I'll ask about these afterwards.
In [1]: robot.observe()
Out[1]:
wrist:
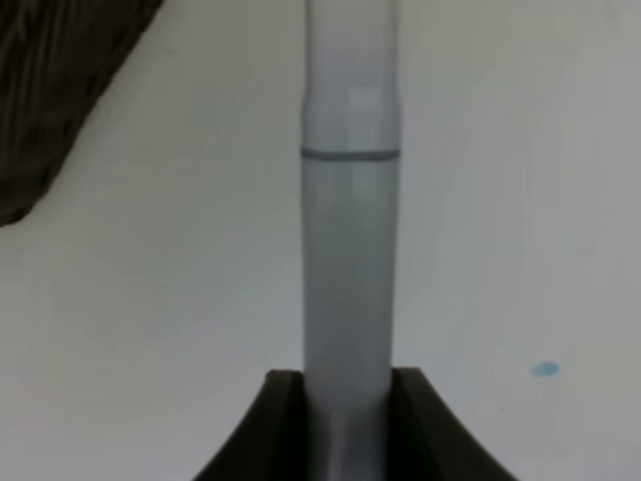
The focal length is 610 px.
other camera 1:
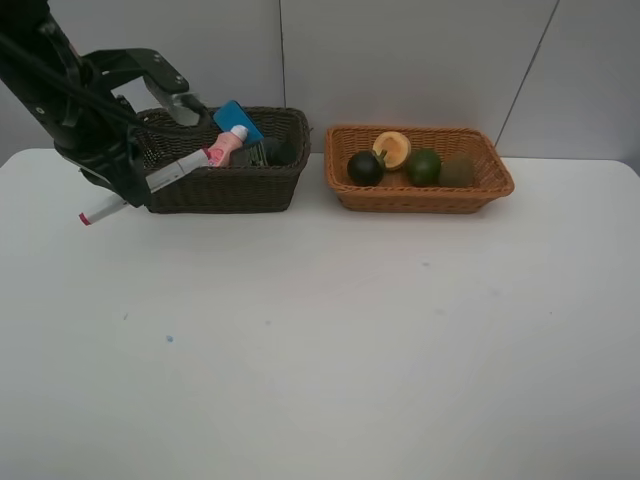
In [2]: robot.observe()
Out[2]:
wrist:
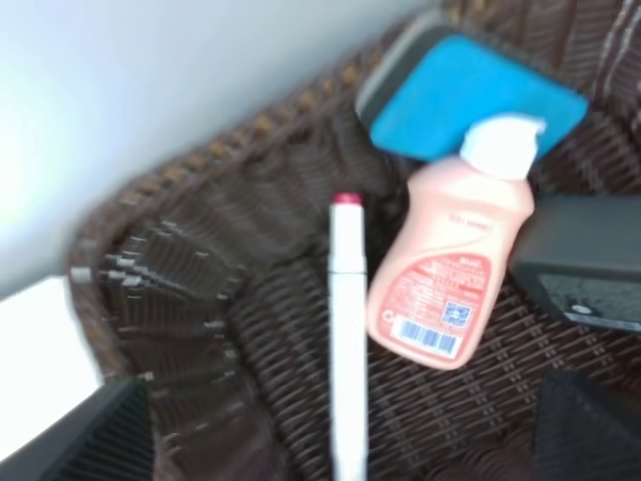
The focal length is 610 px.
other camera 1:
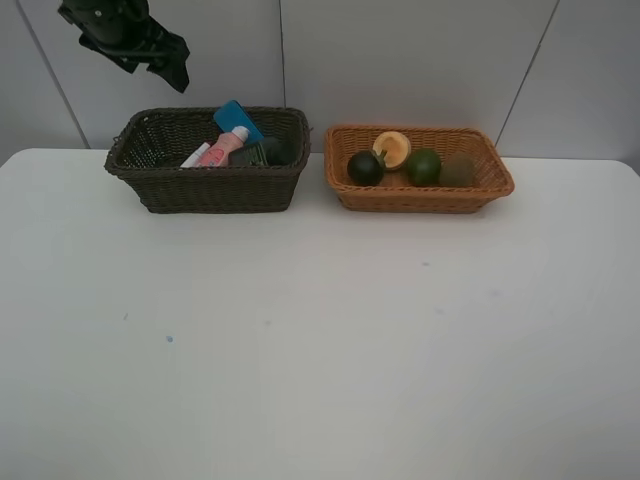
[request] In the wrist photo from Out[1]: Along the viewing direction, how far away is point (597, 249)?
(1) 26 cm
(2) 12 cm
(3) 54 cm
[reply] (1)
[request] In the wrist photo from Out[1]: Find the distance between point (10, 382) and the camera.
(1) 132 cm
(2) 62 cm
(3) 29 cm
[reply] (3)
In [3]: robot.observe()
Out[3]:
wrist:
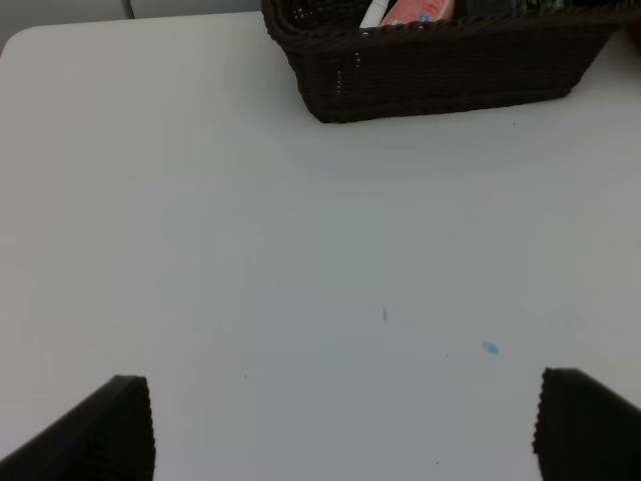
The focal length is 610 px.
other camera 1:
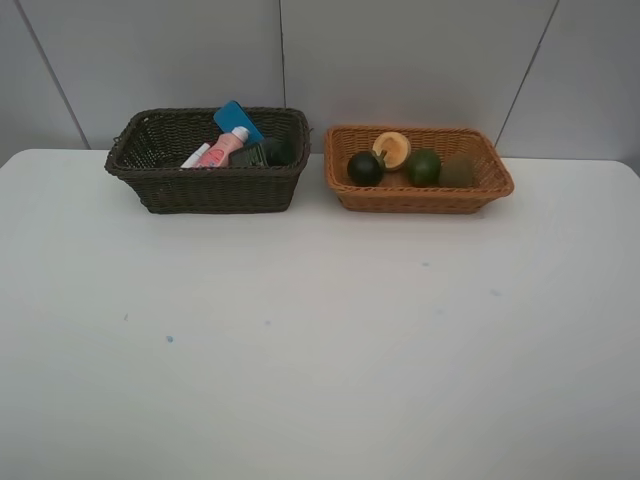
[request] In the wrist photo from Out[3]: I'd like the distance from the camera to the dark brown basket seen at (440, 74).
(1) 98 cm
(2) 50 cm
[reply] (2)
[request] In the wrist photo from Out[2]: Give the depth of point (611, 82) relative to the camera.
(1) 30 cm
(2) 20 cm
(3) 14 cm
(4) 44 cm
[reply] (1)
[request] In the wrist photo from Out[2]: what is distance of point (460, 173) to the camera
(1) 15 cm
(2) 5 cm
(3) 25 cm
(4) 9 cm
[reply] (3)
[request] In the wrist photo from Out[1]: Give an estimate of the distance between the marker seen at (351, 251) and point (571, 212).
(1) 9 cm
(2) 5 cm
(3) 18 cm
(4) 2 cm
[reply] (3)
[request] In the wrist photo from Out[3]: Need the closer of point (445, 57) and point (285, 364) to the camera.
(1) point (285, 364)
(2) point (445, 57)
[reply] (1)
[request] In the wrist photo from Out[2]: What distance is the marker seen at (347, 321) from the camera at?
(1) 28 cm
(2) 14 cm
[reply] (1)
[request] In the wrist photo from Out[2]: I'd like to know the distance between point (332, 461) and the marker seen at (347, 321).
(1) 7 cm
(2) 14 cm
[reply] (1)
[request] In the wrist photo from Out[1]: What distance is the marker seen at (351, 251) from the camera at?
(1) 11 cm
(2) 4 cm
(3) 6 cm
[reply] (1)
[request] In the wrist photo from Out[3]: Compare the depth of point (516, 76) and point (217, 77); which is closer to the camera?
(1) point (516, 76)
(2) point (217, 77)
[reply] (1)
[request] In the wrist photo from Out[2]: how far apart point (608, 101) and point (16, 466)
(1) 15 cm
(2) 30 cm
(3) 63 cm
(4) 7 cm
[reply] (2)
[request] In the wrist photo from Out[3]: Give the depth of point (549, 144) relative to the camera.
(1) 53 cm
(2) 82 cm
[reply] (1)
